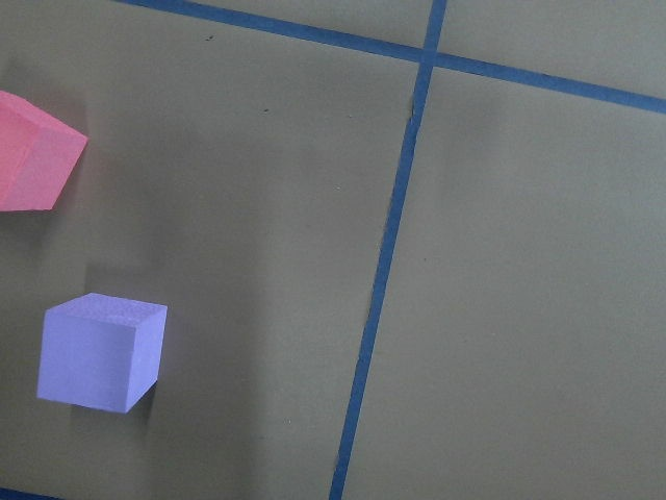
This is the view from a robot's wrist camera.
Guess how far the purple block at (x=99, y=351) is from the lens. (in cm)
31.3 cm

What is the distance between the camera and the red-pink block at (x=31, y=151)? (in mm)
303 mm

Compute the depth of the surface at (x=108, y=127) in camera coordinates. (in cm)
35.6 cm

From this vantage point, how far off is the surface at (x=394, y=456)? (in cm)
38.5 cm

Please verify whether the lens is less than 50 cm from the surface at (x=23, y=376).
yes

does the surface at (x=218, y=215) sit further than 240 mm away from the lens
yes

